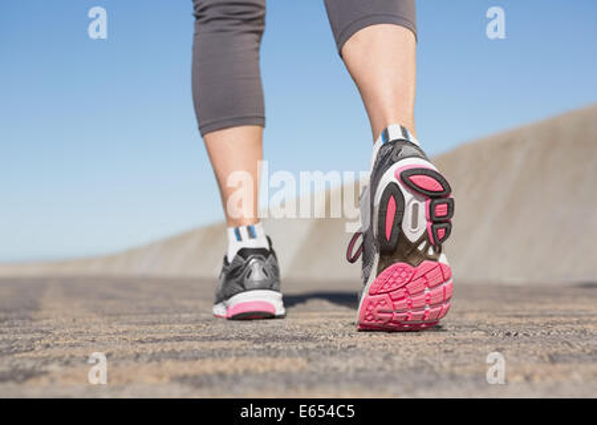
camera range to the running shoe near column 402, row 239:
39.4 in
object width the running shoe near column 402, row 239:
4.3 in
